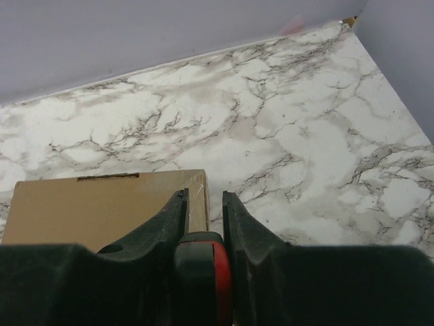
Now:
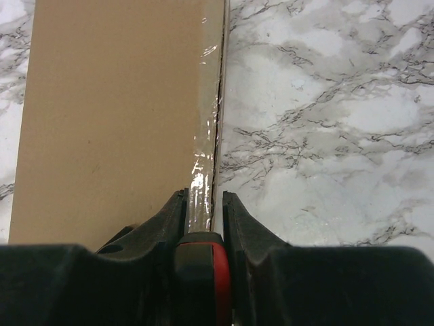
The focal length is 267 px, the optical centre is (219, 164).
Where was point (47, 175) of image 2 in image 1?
out of view
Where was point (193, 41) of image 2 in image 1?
hidden
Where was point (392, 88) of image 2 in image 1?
hidden
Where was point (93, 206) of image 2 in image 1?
out of view
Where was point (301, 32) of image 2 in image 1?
[300, 219]
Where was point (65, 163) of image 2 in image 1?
out of view
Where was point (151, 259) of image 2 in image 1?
on the gripper
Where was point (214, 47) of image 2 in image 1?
hidden
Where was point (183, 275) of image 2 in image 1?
on the gripper
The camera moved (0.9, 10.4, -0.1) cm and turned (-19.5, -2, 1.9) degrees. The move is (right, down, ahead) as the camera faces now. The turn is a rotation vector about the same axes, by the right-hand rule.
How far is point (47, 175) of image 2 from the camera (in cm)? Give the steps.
Match in image 1: out of view, so can't triangulate
Estimated depth ≈ 23.4 cm
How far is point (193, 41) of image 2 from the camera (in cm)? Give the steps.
Match in image 1: hidden, so can't triangulate
Estimated depth ≈ 23.9 cm
